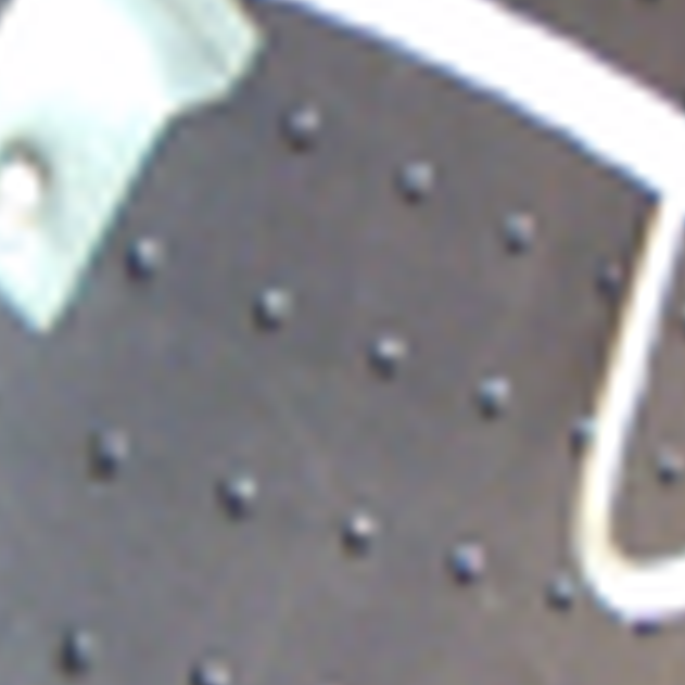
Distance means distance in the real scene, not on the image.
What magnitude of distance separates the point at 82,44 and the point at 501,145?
3.46 inches

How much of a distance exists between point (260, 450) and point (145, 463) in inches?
0.86

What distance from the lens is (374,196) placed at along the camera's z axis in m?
0.249

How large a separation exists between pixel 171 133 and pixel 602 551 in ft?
0.345

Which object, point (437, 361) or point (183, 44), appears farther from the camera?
point (437, 361)

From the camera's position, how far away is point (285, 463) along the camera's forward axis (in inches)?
9.43

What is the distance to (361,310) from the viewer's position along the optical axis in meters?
0.248

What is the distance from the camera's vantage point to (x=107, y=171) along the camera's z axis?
0.722 ft

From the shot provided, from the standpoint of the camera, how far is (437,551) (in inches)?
10.08

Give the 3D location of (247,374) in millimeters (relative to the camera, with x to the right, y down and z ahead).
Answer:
(-17, 4, 236)

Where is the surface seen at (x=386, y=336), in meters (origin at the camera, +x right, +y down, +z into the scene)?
(0.008, -0.001, 0.251)

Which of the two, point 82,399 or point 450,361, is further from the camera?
point 450,361

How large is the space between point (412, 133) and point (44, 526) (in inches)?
3.51

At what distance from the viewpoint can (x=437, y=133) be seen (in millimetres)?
257

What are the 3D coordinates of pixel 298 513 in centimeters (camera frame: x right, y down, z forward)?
(-0.8, 2.3, 24.1)

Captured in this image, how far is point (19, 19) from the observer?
0.212m

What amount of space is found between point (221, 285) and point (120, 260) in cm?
1.9

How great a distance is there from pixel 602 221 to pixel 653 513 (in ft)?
0.160

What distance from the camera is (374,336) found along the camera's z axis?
0.817 feet

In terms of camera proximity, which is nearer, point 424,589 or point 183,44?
point 183,44

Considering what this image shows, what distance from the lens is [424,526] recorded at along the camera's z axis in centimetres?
25.5
